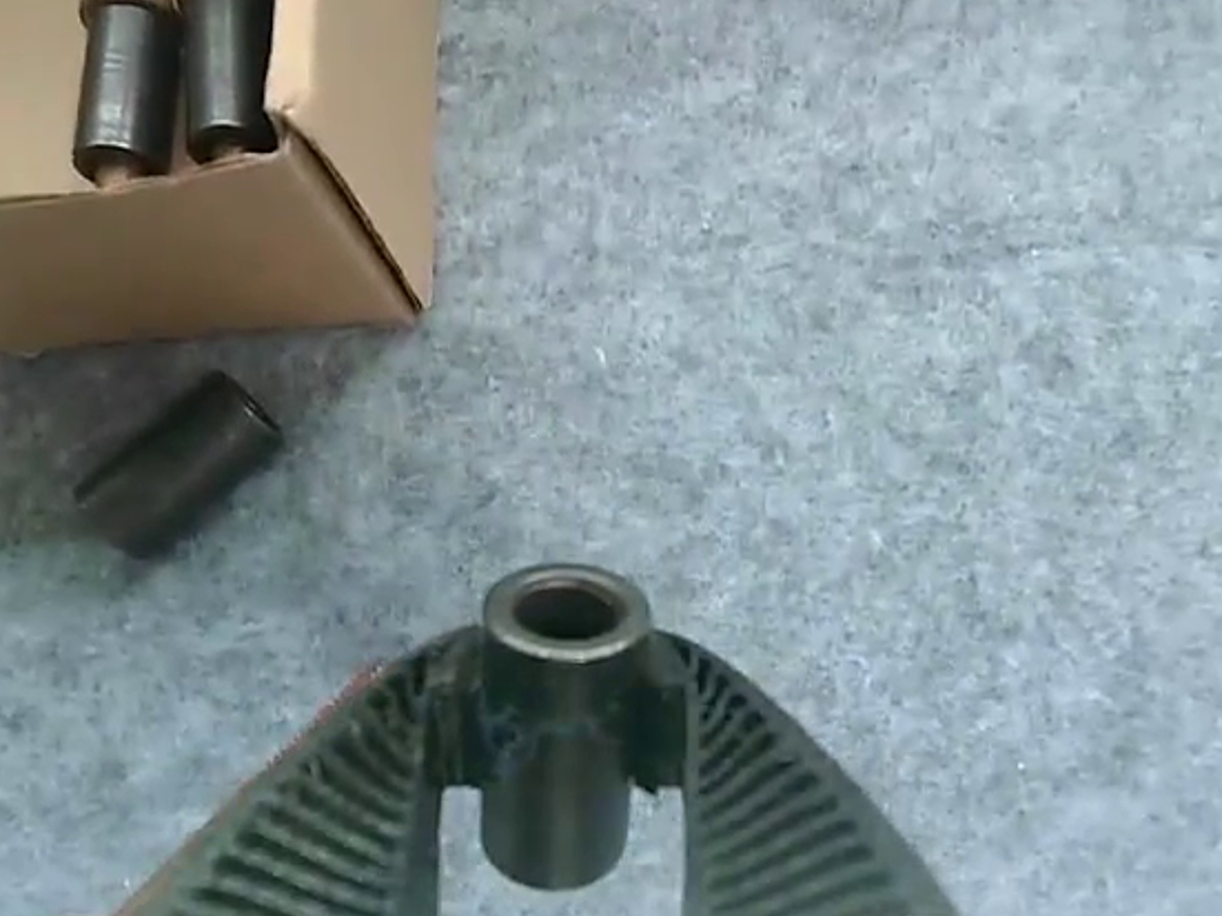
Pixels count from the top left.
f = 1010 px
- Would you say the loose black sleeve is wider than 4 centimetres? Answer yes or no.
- No.
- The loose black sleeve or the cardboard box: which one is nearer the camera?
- The cardboard box.
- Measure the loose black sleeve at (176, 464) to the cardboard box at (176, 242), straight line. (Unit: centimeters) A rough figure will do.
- Approx. 4 centimetres.
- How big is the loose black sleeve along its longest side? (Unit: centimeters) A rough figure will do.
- Approx. 4 centimetres.
